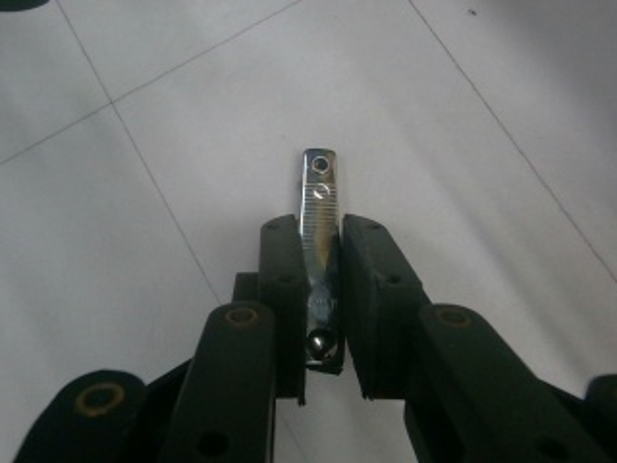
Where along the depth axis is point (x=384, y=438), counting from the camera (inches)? 4.2 inches
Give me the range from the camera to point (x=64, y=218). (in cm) 11.4 centimeters
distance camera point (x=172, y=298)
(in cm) 11.1 centimeters
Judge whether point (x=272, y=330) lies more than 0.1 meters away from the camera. Nope
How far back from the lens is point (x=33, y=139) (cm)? 11.7 centimeters
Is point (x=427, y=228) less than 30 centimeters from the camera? Yep
